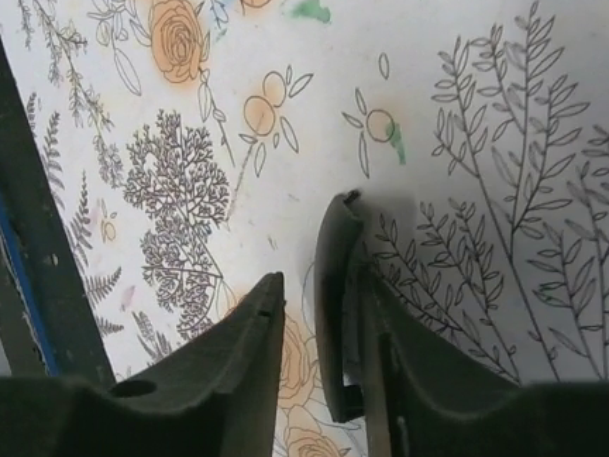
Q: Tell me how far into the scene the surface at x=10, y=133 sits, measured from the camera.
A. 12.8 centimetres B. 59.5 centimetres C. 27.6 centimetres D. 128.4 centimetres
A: C. 27.6 centimetres
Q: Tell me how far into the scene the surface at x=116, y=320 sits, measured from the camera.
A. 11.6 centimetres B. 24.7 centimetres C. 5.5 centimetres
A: B. 24.7 centimetres
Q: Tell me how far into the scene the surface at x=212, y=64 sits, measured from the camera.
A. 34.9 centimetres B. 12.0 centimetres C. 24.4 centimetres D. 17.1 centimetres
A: D. 17.1 centimetres
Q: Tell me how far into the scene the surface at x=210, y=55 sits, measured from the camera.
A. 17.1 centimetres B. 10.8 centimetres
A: A. 17.1 centimetres
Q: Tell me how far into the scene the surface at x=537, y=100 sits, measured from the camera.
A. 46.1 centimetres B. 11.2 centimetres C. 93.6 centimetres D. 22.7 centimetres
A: B. 11.2 centimetres
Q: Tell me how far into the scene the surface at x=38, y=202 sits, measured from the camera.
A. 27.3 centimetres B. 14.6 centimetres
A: A. 27.3 centimetres
